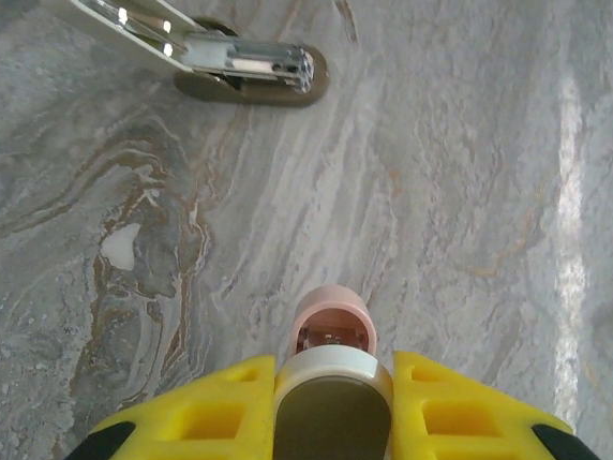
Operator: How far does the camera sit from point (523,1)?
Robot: About 7.2 inches.
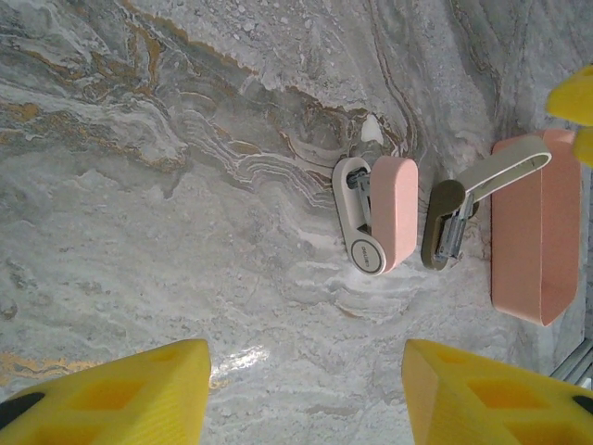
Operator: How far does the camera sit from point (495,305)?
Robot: About 13.9 inches.
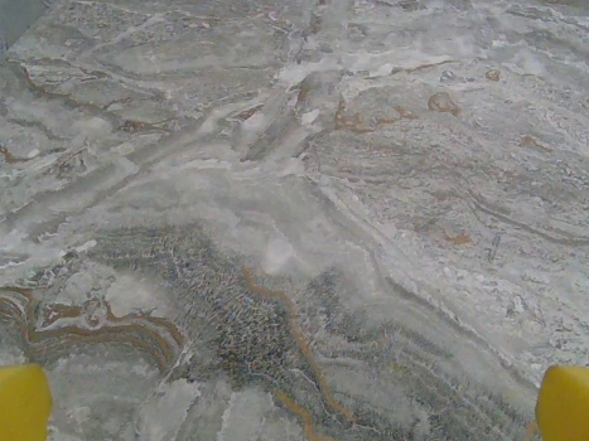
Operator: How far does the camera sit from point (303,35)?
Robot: About 10.5 inches.
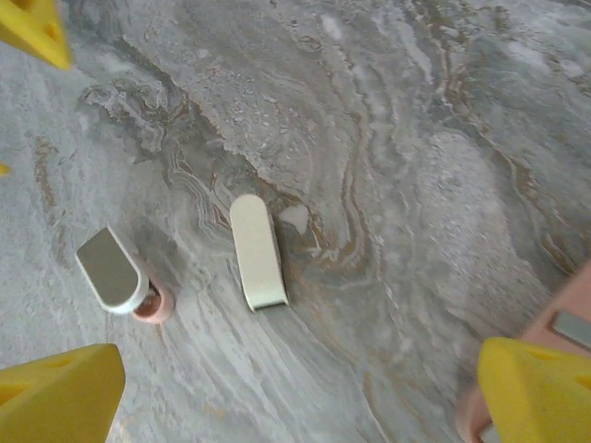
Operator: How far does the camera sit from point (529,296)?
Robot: About 8.3 inches.
